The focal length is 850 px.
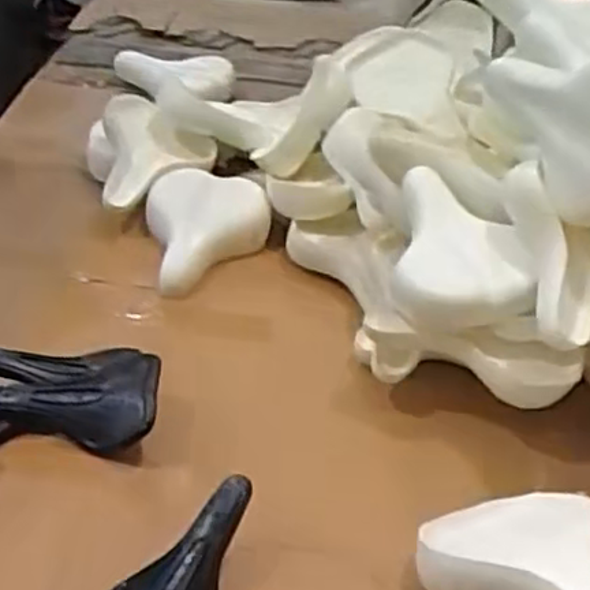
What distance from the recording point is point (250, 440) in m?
1.029

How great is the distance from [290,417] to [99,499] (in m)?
0.268

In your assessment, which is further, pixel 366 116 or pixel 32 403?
pixel 366 116

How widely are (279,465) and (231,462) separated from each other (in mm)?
57

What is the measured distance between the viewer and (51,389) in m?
0.991

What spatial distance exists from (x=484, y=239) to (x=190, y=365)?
41.6cm

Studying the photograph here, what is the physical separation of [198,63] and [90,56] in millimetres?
304

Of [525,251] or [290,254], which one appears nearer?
[525,251]

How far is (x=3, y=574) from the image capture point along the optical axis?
819 millimetres

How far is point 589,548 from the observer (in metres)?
0.809

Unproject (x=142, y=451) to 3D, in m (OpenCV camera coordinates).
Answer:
(-0.185, 0.189, 1.019)

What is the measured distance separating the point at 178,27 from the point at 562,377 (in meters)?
1.477

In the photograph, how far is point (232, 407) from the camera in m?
1.085

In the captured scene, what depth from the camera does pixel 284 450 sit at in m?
1.017

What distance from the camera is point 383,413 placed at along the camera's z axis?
43.22 inches

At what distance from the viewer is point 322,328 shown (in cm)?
120.7

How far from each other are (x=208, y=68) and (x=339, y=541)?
1.229 m

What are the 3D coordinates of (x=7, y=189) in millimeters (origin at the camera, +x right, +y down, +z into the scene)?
(-510, -188, 1495)

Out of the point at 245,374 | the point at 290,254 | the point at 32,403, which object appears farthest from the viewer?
the point at 290,254

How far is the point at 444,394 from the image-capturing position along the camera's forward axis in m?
1.129

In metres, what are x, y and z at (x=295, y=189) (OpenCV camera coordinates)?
(0.001, -0.168, 1.361)

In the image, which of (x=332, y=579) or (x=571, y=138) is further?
(x=571, y=138)

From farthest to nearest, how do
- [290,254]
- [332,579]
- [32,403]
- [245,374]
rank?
[290,254] > [245,374] > [32,403] > [332,579]
